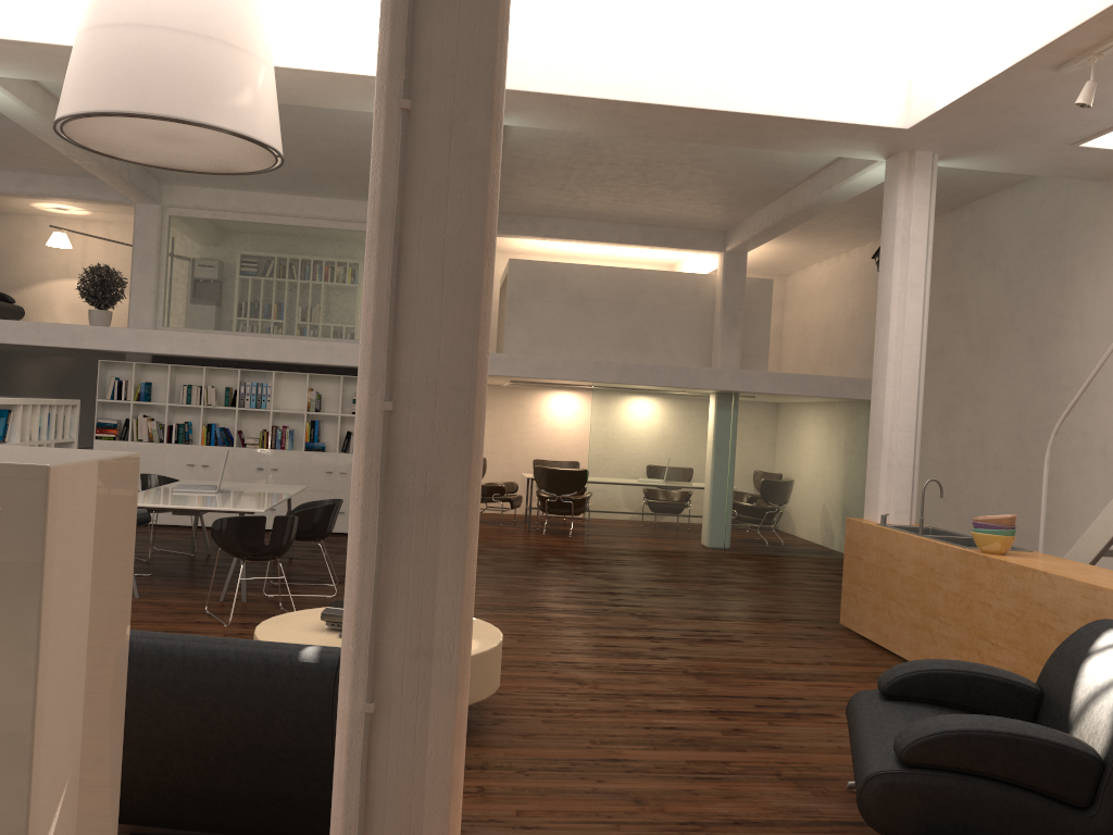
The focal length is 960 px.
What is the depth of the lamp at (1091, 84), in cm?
716.3
